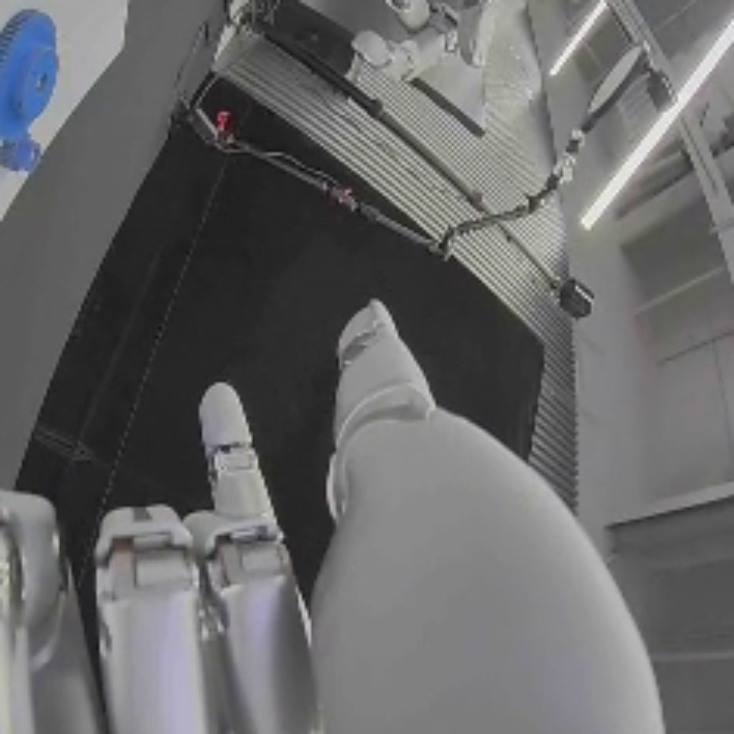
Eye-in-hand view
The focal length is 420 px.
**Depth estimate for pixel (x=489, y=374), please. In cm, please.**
135.3 cm.

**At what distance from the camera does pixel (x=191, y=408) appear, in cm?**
82.6 cm.

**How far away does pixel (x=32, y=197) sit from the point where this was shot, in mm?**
255 mm.

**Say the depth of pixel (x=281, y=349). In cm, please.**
97.4 cm.

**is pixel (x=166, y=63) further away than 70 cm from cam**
Nope.

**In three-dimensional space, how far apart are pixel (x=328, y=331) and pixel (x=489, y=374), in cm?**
59.0 cm.

